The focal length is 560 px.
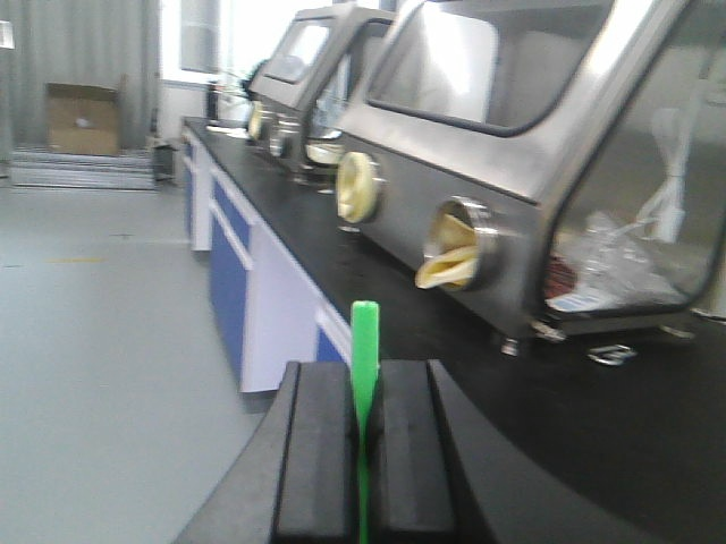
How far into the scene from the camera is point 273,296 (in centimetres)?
176.9

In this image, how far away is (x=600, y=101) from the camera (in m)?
0.745

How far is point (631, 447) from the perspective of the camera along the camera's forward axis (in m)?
0.643

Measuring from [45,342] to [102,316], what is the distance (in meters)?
0.289

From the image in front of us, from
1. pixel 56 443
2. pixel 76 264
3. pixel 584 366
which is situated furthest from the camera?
pixel 76 264

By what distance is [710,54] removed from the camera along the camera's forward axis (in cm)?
84.6

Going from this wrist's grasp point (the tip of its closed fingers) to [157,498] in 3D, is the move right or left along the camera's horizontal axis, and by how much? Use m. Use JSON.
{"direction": "left", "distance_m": 0.534}

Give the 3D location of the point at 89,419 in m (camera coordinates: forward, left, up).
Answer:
(1.734, 0.839, -0.511)

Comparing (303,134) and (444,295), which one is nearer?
(444,295)

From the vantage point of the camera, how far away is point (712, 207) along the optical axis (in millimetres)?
928

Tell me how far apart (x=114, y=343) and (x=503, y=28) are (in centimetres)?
182.4

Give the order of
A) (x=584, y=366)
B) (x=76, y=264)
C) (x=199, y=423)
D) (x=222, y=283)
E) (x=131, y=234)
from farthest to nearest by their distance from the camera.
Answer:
(x=131, y=234), (x=76, y=264), (x=222, y=283), (x=199, y=423), (x=584, y=366)

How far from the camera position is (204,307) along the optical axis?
102.37 inches

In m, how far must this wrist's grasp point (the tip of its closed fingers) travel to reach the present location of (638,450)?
0.633

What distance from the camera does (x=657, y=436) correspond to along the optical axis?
67.0cm

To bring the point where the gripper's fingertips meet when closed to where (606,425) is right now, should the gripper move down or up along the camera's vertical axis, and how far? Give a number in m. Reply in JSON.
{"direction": "down", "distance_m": 0.177}

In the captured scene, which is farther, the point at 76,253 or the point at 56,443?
the point at 76,253

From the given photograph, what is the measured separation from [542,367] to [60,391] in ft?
5.430

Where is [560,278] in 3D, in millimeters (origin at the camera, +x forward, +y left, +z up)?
(908, -320, -40)

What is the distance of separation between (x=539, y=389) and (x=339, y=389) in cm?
69.4

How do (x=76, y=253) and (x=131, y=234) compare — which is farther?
(x=131, y=234)

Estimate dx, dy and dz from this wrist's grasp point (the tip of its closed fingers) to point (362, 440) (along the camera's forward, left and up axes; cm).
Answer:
(-1.3, 0.0, -0.6)

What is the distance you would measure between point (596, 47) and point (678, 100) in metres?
0.186

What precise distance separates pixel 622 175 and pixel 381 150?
455mm

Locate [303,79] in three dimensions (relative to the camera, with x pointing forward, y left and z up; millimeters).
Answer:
(1820, 192, 564)

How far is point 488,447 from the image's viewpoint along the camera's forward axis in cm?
8.6

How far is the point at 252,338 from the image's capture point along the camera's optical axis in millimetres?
1794
